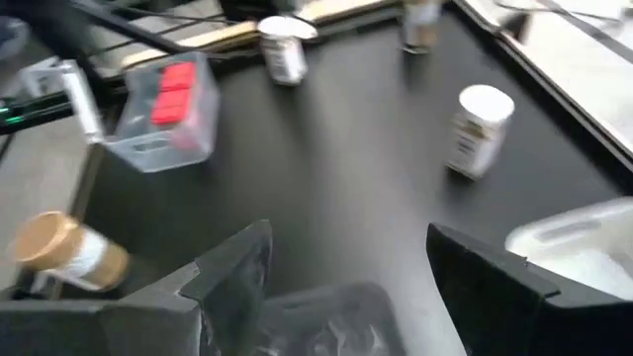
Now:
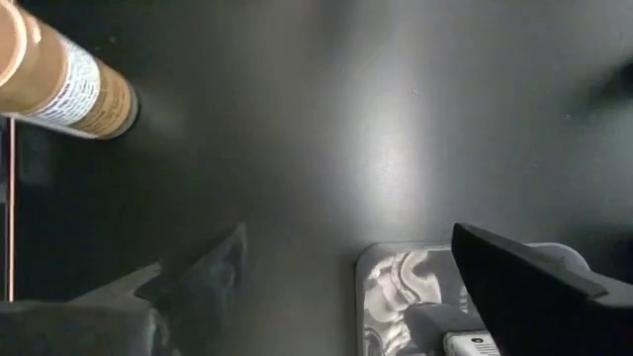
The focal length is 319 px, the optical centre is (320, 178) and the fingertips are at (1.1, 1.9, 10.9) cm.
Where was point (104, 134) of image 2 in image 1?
[103, 286]
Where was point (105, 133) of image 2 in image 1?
[104, 285]
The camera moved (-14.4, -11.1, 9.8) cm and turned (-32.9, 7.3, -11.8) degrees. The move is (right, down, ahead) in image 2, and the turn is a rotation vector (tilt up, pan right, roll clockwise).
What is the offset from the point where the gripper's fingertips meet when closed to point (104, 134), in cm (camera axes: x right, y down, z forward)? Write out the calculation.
Same point in image 1: (103, 286)
Lens distortion: small
Corrected for the turn = (103, 286) rotated by (32.9, -7.3, 11.8) degrees = (33, 42)
Disparity in y = 42 - 134 = -92 px
Pixels from centre = 42 - 178 = -136 px
Depth = (focal length × move down - pixels from centre × move ahead) / disparity = (319 × (-11.1) - (-136) × 9.8) / (-92) = (-3540.9 - (-1332.8)) / (-92) = -2208.1 / (-92) = 24.0 cm
Right of the camera = (x - centre x) × depth / focal length = (104 - 320) × 24.0 / 319 = -16.3 cm
Down from the camera = (y - centre y) × depth / focal length = (134 - 178) × 24.0 / 319 = -3.3 cm
From the fingertips = (right, down, depth) - fingertips = (-16.3, -3.3, 24.0) - (1.1, 1.9, 10.9) = (-17.4, -5.2, 13.1) cm
Between the fingers? no
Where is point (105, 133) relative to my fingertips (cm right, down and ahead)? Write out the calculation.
Same point in image 1: (104, 285)
Lens distortion: small
Corrected for the turn = (104, 285) rotated by (32.9, -7.3, 11.8) degrees = (34, 41)
Disparity in y = 41 - 133 = -92 px
Pixels from centre = 41 - 178 = -137 px
Depth = (focal length × move down - pixels from centre × move ahead) / disparity = (319 × (-11.1) - (-137) × 9.8) / (-92) = (-3540.9 - (-1342.6)) / (-92) = -2198.3 / (-92) = 23.9 cm
Right of the camera ≈ -16.3 cm
Down from the camera ≈ -3.4 cm
From the fingertips = (right, down, depth) - fingertips = (-16.3, -3.4, 23.9) - (1.1, 1.9, 10.9) = (-17.4, -5.3, 13.0) cm
Between the fingers? no
